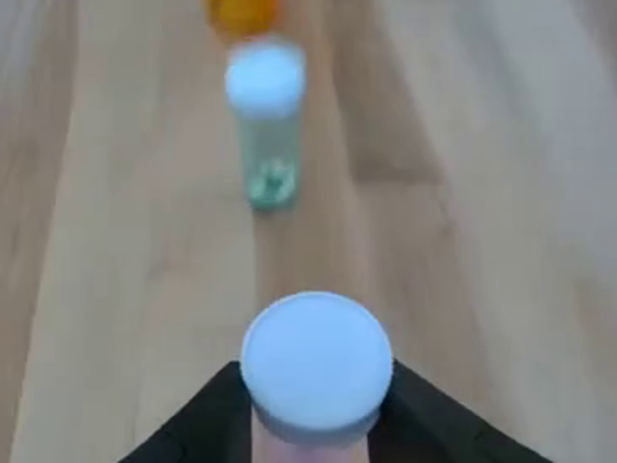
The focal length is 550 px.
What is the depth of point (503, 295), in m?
0.206
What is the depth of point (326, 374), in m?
0.098
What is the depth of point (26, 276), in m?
0.229
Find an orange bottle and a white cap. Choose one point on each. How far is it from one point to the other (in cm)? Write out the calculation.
Orange bottle: pixel (240, 10), depth ≈ 28.3 cm
White cap: pixel (316, 361), depth ≈ 9.9 cm
Difference across the image ≈ 15.9 cm
Depth difference = 28.3 − 9.9 = 18.4 cm
Total distance = √(difference across the image² + depth difference²) = √(15.9² + 18.4²) = 24.3 cm
